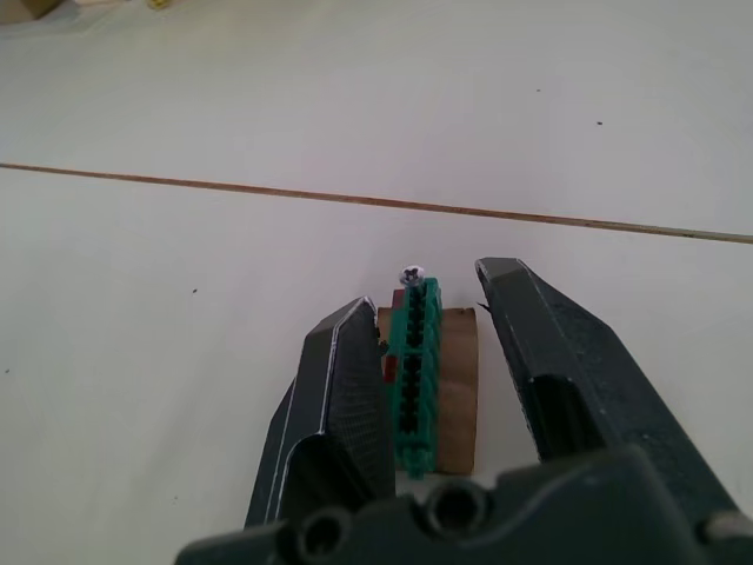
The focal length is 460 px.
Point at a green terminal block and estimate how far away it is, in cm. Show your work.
Position in the image: (412, 367)
Endpoints: (408, 474), (415, 286)
Apparent size = sqrt((415 - 408)^2 + (474 - 286)^2) = 188 px
Real size ≈ 4.6 cm
Depth = focal length * real size / apparent size = 460 * 4.6 / 188 = 11.3 cm
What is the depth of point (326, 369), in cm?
7.6
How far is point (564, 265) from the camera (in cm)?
12.2
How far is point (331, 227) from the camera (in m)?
0.156
